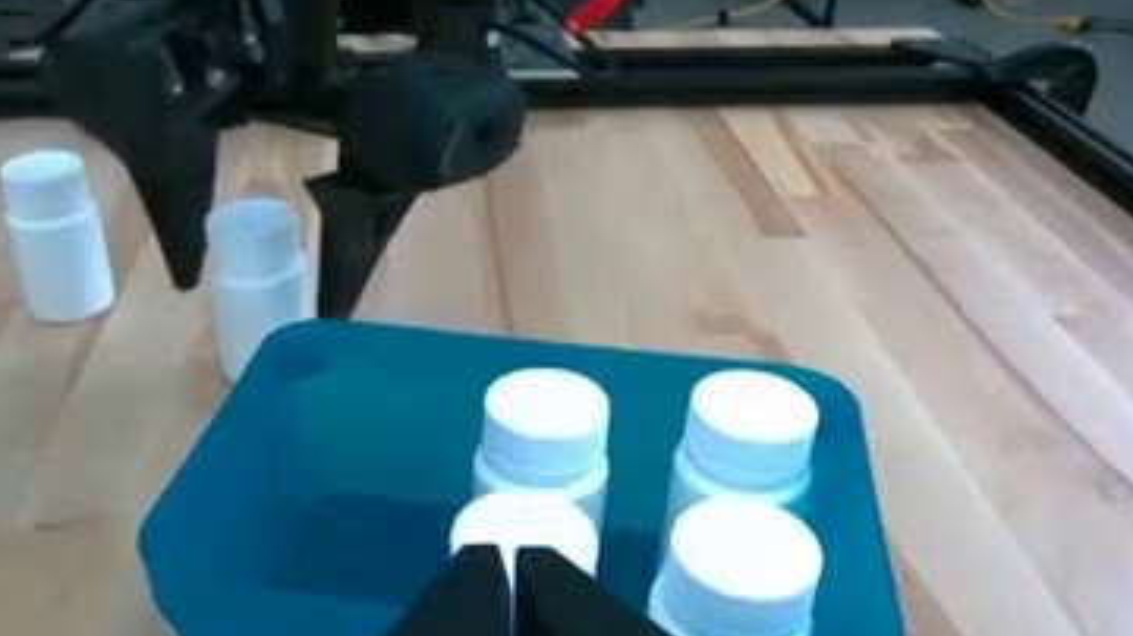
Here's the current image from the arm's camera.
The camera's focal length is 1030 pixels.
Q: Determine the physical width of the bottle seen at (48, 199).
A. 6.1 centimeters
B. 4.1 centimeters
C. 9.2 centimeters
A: B
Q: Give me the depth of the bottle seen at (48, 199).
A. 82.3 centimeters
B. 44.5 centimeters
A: B
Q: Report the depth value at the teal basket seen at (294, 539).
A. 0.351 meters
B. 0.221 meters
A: A
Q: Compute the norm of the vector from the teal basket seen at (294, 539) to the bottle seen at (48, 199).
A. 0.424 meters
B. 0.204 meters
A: B
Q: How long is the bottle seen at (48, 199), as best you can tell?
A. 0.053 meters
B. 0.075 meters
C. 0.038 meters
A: B
